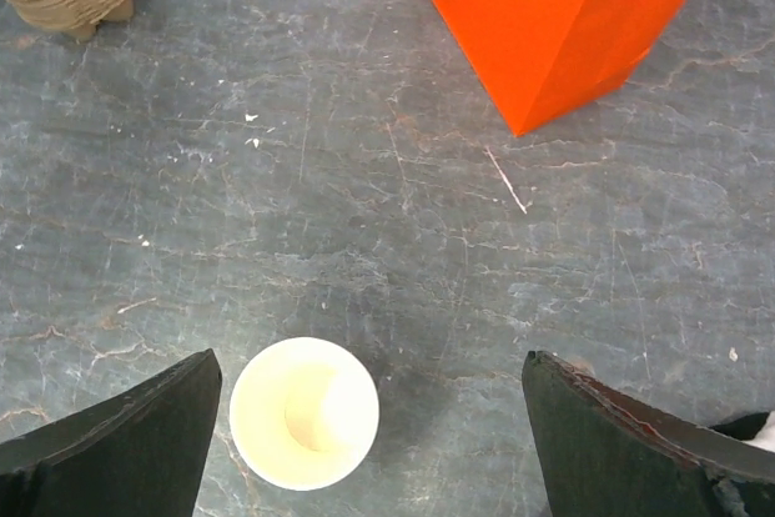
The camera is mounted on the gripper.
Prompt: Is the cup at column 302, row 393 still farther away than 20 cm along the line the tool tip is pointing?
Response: nope

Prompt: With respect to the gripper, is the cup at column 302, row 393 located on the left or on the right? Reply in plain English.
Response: Left, as far as I can tell.

